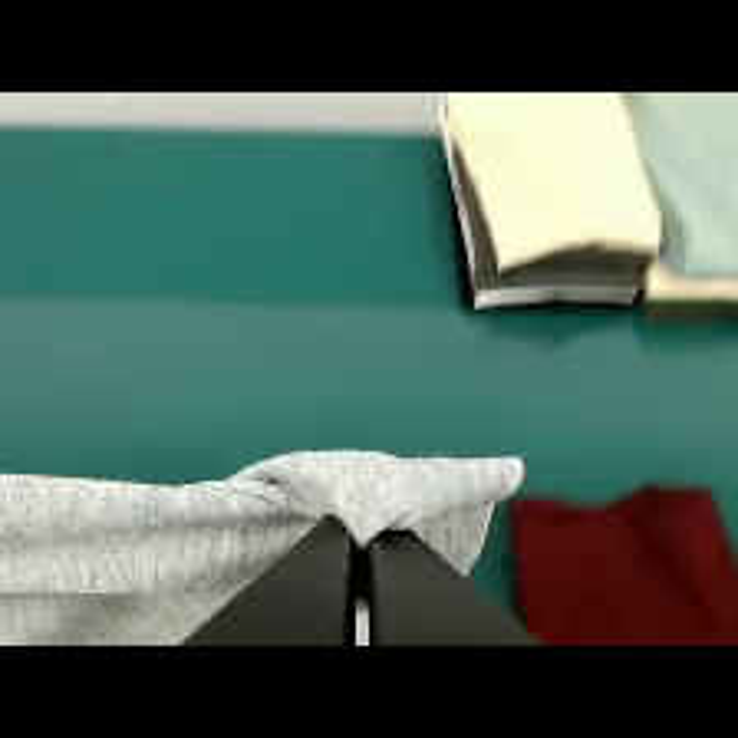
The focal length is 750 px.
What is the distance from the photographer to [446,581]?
0.13 metres

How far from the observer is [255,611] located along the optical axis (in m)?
0.12
